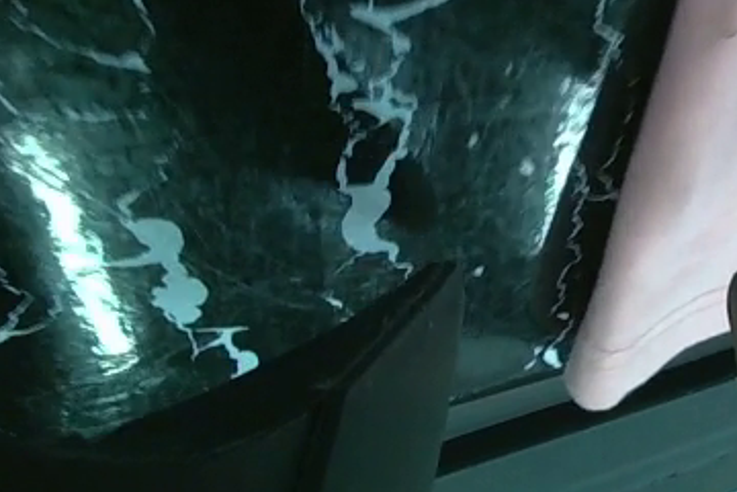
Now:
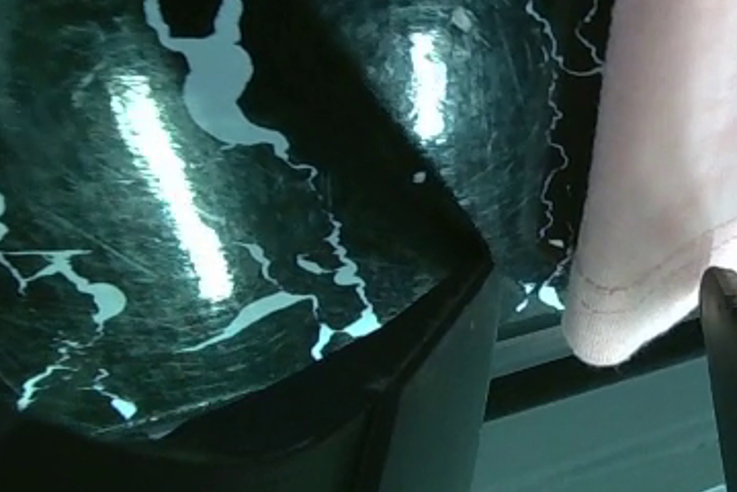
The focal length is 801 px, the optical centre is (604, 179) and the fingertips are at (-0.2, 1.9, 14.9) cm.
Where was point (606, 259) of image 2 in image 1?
[611, 328]
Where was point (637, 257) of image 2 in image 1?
[633, 326]
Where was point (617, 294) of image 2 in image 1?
[616, 354]
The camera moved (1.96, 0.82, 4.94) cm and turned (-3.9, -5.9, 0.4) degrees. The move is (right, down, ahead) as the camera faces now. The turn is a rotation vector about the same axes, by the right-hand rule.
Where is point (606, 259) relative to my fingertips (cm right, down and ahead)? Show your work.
Match in image 1: (611, 328)
Lens distortion: small
Corrected for the turn = (611, 328) rotated by (3.9, 5.9, -0.4) degrees = (694, 273)
Shift in x = 694 - 606 = 88 px
Pixels from centre = 694 - 604 = 90 px
Depth = (focal length * move right - pixels from centre * move ahead) / shift = (801 * 1.96 - 90 * 4.94) / 88 = (1569.96 - 444.6) / 88 = 1125.36 / 88 = 12.8 cm
Right of the camera = (x - centre x) * depth / focal length = (606 - 604) * 12.8 / 801 = 0.0 cm
Down from the camera = (y - centre y) * depth / focal length = (259 - 179) * 12.8 / 801 = 1.3 cm
From the fingertips = (right, down, depth) - fingertips = (0.0, 1.3, 12.8) - (-0.2, 1.9, 14.9) = (0.2, -0.6, -2.1) cm
Would the fingertips close on that exact spot? no
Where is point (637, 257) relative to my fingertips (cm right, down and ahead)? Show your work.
Match in image 1: (633, 326)
Lens distortion: small
Corrected for the turn = (633, 326) rotated by (3.9, 5.9, -0.4) degrees = (716, 271)
Shift in x = 716 - 637 = 79 px
Pixels from centre = 716 - 604 = 112 px
Depth = (focal length * move right - pixels from centre * move ahead) / shift = (801 * 1.96 - 112 * 4.94) / 79 = (1569.96 - 553.28) / 79 = 1016.68 / 79 = 12.9 cm
Right of the camera = (x - centre x) * depth / focal length = (637 - 604) * 12.9 / 801 = 0.5 cm
Down from the camera = (y - centre y) * depth / focal length = (257 - 179) * 12.9 / 801 = 1.3 cm
From the fingertips = (right, down, depth) - fingertips = (0.5, 1.3, 12.9) - (-0.2, 1.9, 14.9) = (0.7, -0.6, -2.0) cm
Would the fingertips close on that exact spot? no
